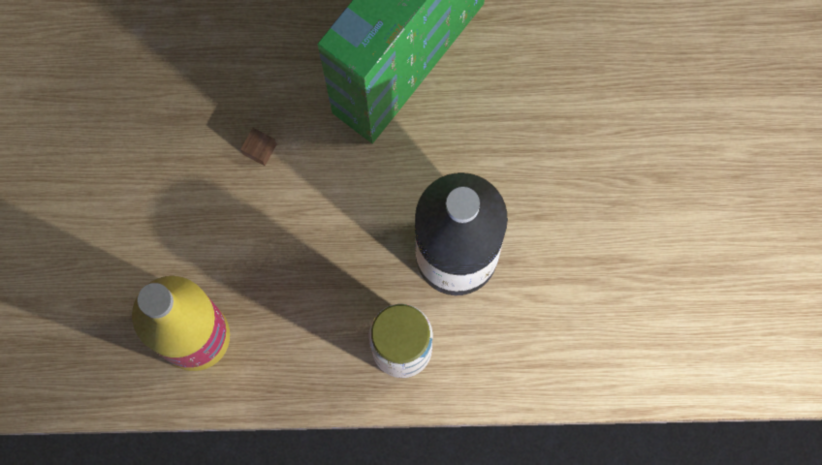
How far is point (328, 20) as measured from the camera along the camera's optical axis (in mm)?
2041

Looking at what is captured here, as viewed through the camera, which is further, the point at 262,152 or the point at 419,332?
the point at 262,152

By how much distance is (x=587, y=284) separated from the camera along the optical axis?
6.538ft

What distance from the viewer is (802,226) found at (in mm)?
2002

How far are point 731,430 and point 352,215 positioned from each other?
82.9 centimetres

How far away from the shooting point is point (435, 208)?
1.734 meters

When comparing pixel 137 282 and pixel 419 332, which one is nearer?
pixel 419 332

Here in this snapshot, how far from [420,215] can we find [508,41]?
351 mm

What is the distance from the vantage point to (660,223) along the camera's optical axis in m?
2.003

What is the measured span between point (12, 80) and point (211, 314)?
40.6 cm

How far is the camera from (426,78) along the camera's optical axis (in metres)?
2.030

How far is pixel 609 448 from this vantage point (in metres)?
2.590

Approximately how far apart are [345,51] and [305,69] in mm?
301

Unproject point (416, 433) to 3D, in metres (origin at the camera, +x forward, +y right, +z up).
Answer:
(2.595, 0.007, -0.279)

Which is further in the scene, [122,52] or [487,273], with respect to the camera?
[122,52]

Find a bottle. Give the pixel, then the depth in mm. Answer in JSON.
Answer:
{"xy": [180, 323], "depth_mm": 1759}

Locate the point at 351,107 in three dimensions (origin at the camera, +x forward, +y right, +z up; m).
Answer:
(1.908, -0.061, 0.128)

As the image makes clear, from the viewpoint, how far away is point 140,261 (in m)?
2.000
